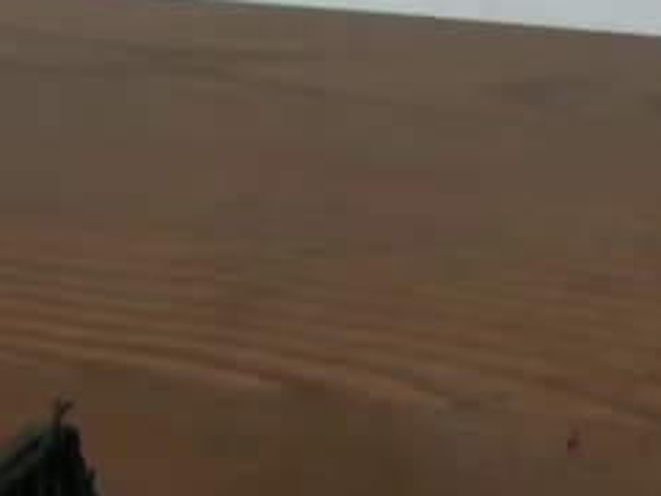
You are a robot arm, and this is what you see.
Prompt: As seen in the photo, which lies farther from the camera: the spot at <61, 235> or the spot at <232, 431>? Return JSON.
Response: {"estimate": "spot at <61, 235>"}

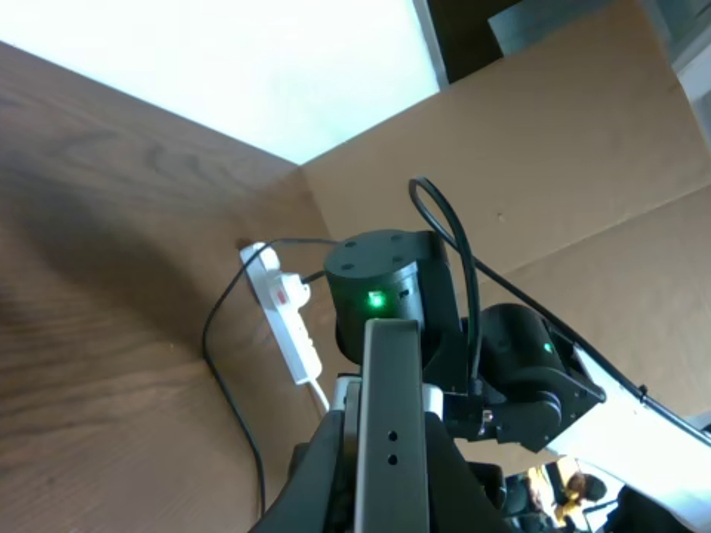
Prompt: As seen in the photo, which lies farther from the camera: the spot at <523, 148> or the spot at <553, 415>? Return JSON.
Response: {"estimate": "spot at <523, 148>"}

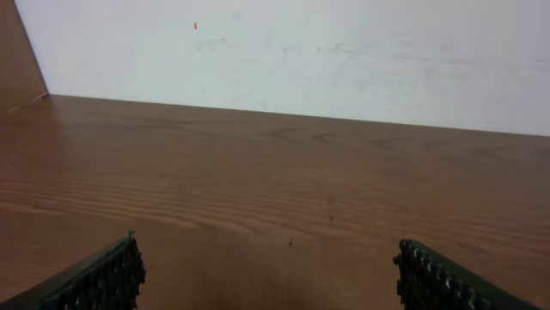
Prompt: As seen in the photo, which lies farther from the camera: the spot at <532, 118> or the spot at <210, 174>? Return JSON.
Response: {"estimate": "spot at <532, 118>"}

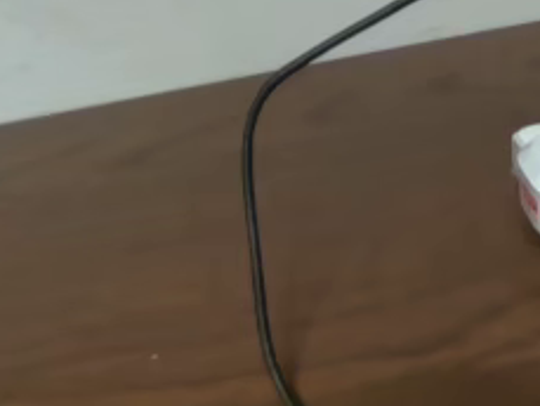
Prompt: As seen in the photo, which lies farther from the camera: the spot at <508, 258> or the spot at <288, 27>? Return JSON.
Response: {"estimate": "spot at <288, 27>"}

